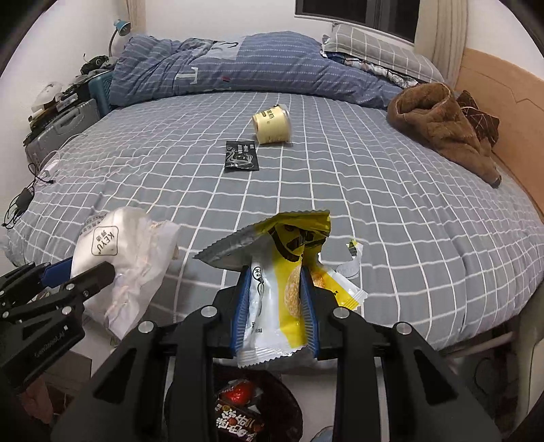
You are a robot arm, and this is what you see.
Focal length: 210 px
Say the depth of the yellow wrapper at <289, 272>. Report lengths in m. 0.11
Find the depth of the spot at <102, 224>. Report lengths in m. 0.13
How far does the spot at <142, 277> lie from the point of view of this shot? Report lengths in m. 0.13
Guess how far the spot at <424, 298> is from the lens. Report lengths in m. 0.20
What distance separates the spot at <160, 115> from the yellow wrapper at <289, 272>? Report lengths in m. 0.80
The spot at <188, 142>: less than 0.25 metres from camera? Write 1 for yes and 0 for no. 0
